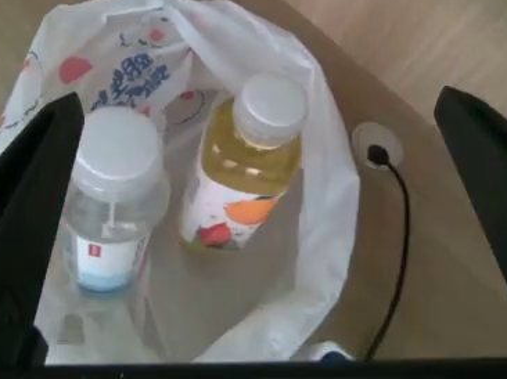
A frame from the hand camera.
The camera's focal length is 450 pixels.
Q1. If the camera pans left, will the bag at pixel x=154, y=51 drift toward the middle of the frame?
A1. yes

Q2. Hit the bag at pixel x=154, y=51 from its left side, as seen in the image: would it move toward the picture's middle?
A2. yes

